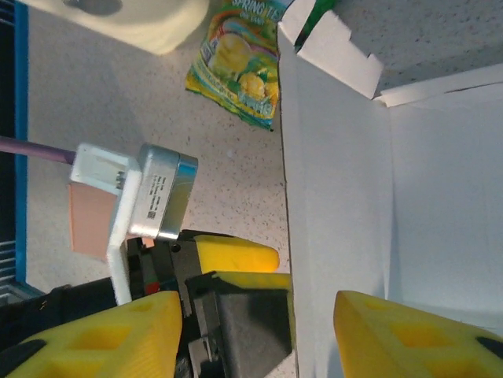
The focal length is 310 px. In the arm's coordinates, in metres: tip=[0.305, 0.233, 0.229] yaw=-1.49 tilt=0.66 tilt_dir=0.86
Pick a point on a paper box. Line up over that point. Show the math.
Paper box: at (395, 173)
Spot straight below the gripper: (332, 253)
Error right in the picture ≈ 0.022 m
Error up in the picture ≈ 0.048 m
Picture right, in the arm's axes = (cos(yaw), sin(yaw)) = (cos(-1.49), sin(-1.49)) = (0.081, -0.997)
Picture up, in the arm's axes = (-sin(yaw), cos(yaw)) = (0.997, 0.081)
Move = error right · picture right + error up · picture up = 0.022 · (0.081, -0.997) + 0.048 · (0.997, 0.081) = (0.050, -0.018) m
Target = tip + move = (0.305, 0.233) + (0.050, -0.018) = (0.355, 0.215) m
Distance to move = √(0.050² + (-0.018)²) = 0.053 m
Lined up before moving (within 0.02 m)? 0.053 ≥ 0.02, so no
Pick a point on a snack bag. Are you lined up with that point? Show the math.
Snack bag: at (233, 71)
Spot straight below the gripper: (332, 253)
Error right in the picture ≈ -0.121 m
Error up in the picture ≈ 0.152 m
Picture right, in the arm's axes = (cos(yaw), sin(yaw)) = (cos(-1.49), sin(-1.49)) = (0.081, -0.997)
Picture up, in the arm's axes = (-sin(yaw), cos(yaw)) = (0.997, 0.081)
Move = error right · picture right + error up · picture up = -0.121 · (0.081, -0.997) + 0.152 · (0.997, 0.081) = (0.142, 0.133) m
Target = tip + move = (0.305, 0.233) + (0.142, 0.133) = (0.447, 0.366) m
Distance to move = √(0.142² + 0.133²) = 0.195 m
Lined up (within 0.02 m)? 0.195 ≥ 0.02, so no
